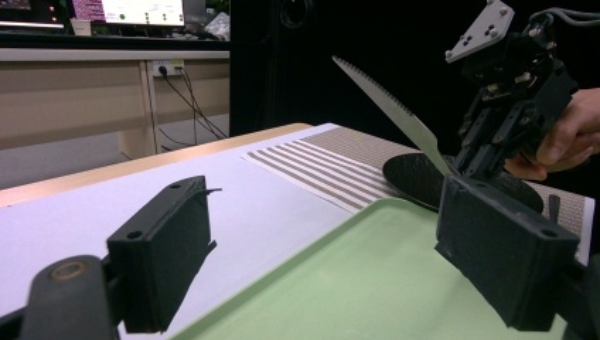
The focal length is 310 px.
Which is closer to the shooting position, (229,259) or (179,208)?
(179,208)

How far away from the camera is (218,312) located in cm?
22.9

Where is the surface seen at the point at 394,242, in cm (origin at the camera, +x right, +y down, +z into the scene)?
(10.3, 7.9, 33.5)

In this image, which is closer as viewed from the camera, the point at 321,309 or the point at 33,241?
the point at 321,309

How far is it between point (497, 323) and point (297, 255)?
17.4cm

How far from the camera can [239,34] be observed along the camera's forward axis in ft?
3.705

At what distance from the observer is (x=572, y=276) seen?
6.8 centimetres

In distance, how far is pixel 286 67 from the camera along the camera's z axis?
43.46 inches

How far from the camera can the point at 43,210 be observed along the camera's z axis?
0.342 metres

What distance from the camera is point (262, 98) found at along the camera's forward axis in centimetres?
120.6

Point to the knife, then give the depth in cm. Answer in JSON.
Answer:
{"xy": [396, 115], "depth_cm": 22.8}

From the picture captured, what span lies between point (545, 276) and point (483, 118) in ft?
0.815

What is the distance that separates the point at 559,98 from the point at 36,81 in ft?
4.757

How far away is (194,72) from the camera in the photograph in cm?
146.7

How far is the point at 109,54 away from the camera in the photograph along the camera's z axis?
1.136 metres

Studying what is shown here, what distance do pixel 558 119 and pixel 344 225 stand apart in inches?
8.45

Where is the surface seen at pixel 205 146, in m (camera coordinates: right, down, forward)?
(-0.174, -0.044, 0.566)

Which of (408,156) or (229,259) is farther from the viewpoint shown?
(408,156)
